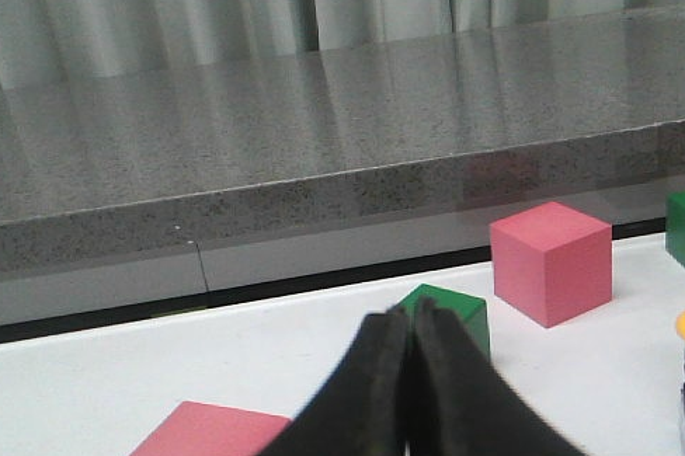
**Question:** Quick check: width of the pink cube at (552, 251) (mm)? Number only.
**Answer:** 82

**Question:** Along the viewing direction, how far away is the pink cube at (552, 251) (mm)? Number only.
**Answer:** 451

